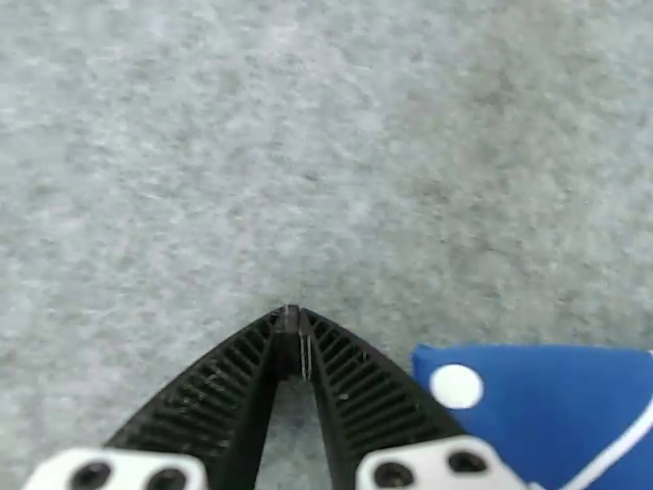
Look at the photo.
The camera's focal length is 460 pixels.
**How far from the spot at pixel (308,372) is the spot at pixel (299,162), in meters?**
0.056 m

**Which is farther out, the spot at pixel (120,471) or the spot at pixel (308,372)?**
The spot at pixel (308,372)

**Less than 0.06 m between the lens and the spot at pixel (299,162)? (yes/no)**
No

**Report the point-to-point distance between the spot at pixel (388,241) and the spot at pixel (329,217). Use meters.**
0.018 m

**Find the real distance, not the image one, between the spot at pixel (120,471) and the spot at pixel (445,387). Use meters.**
0.072 m

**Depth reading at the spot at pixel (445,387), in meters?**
0.111 m

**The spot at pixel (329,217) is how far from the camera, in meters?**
0.127 m

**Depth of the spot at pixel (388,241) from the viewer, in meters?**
0.128 m

